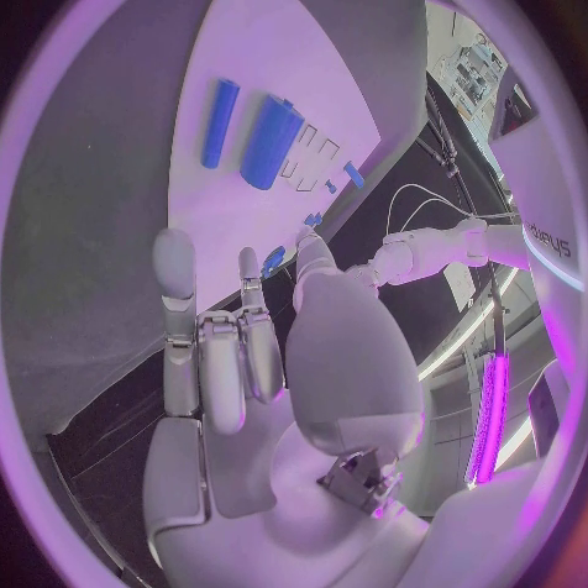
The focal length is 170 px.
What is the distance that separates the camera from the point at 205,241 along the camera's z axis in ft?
0.568

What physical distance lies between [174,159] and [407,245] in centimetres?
47.9

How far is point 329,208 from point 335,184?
4.50 inches

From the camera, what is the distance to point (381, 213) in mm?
690

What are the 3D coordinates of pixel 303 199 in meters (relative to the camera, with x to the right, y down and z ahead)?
(0.016, -0.130, 0.268)

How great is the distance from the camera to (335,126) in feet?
0.538

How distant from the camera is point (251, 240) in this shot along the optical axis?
0.256 meters

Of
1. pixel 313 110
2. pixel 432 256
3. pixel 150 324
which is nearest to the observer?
pixel 313 110

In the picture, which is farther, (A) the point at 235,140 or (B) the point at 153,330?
(B) the point at 153,330

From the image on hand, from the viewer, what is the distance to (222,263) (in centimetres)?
24.3

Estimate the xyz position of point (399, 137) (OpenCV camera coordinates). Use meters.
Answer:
(0.302, -0.352, 0.336)

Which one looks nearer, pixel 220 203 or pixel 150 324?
pixel 220 203

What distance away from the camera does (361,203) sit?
717mm

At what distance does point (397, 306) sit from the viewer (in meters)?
1.010

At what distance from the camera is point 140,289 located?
13.9 cm

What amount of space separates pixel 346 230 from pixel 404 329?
2.316 feet

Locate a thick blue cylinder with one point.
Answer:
(273, 142)

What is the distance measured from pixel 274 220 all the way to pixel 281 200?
3.8 centimetres
